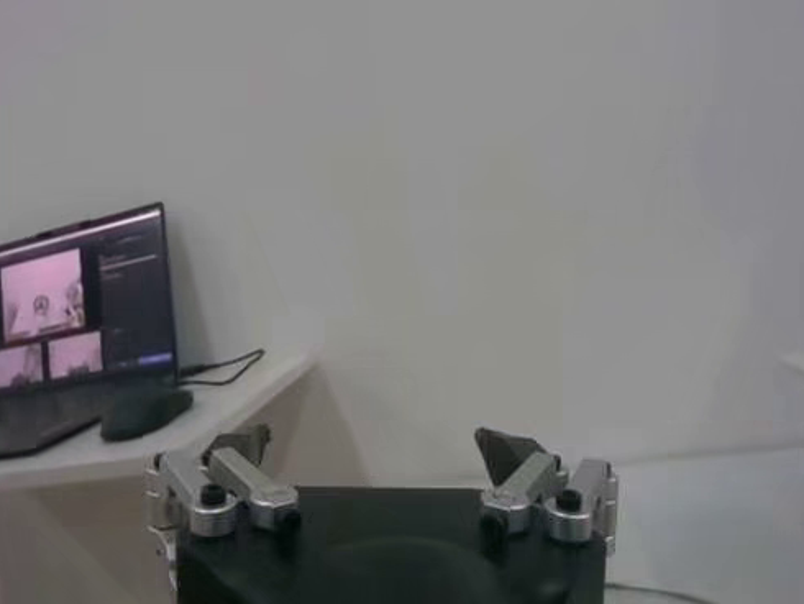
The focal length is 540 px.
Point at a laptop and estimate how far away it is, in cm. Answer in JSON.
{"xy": [74, 284], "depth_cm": 78.6}
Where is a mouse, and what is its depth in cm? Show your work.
Pixel: (135, 416)
Edge pixels: (100, 425), (190, 406)
Span in the image = sqrt((190 - 100)**2 + (425 - 406)**2) = 92 px
Physical span ~ 8.5 cm
Depth = focal length * physical span / span in the image = 540 * 8.5 / 92 = 49.9 cm
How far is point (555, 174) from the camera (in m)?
0.656
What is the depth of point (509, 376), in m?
0.698
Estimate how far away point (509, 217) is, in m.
0.674
